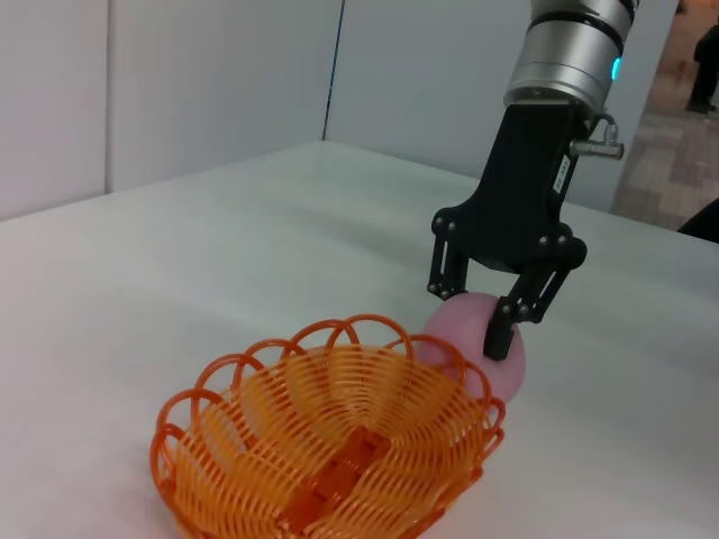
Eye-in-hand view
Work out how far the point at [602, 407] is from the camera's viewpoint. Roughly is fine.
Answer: 41 cm
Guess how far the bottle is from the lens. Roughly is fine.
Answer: I don't see any bottle in this image.
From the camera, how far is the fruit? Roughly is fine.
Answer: 34 cm
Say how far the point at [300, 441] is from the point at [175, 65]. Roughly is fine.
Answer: 42 cm
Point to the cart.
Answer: The camera can't see the cart from here.
